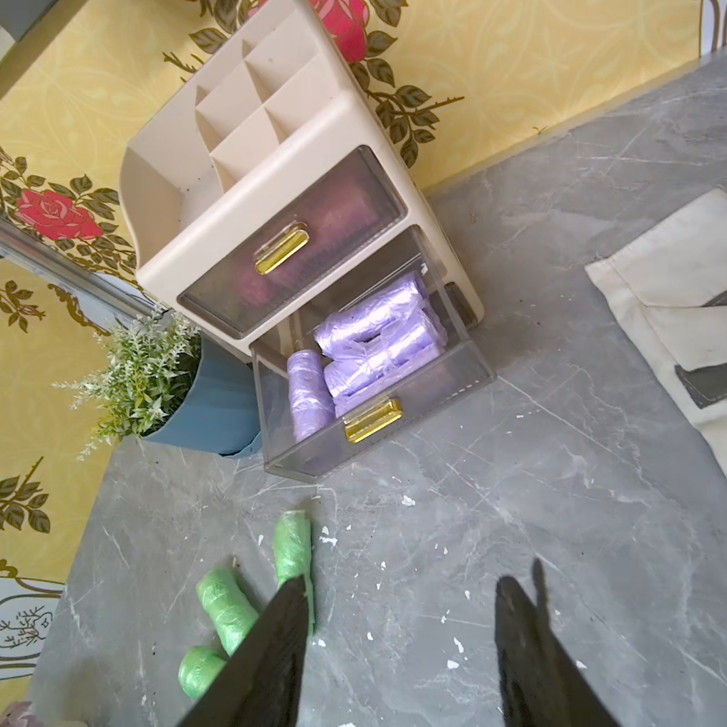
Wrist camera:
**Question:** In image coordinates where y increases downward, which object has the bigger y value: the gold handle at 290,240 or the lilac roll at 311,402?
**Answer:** the lilac roll

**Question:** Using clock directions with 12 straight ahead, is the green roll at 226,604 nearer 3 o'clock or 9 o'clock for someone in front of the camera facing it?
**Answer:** 3 o'clock

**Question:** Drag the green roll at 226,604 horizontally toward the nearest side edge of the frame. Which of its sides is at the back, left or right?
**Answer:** right

